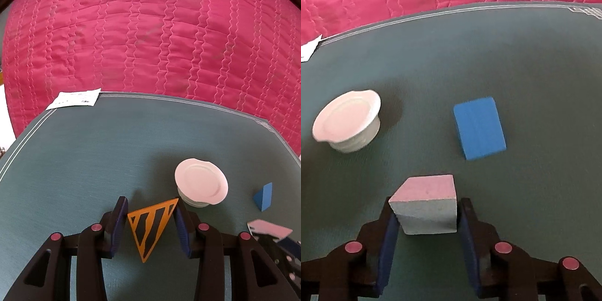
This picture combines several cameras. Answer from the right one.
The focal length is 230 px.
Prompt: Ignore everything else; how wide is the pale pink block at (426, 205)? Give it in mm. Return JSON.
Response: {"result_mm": 32}

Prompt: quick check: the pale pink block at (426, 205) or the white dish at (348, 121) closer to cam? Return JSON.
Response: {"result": "pale pink block"}

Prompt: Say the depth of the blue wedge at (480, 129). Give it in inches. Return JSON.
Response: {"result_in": 6.0}

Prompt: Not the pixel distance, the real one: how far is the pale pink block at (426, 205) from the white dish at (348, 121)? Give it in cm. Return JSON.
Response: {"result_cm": 10.9}

